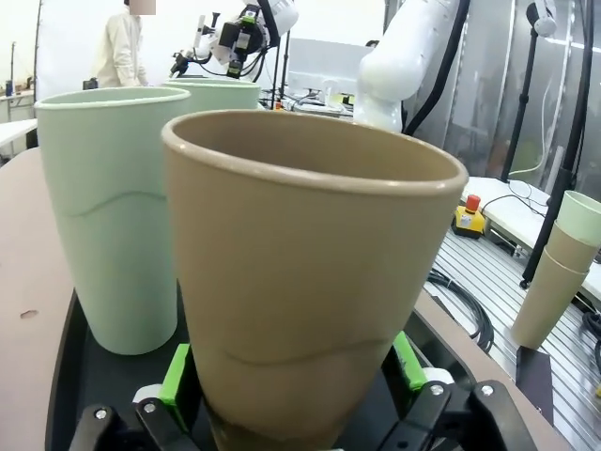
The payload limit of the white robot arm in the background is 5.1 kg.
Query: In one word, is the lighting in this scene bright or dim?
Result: Bright
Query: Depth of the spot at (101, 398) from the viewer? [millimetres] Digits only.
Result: 163
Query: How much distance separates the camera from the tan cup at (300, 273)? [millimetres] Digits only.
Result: 62
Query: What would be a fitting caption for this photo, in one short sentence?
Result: A robot gripper closes in on a cup in a bright lab.
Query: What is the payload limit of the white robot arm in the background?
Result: Its payload limit is 5.1 kg.
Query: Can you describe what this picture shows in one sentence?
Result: A tan cup sits between two green-tipped gripper fingers, with pale green cups behind it on a dark tray and white robot arms and a person in the background.
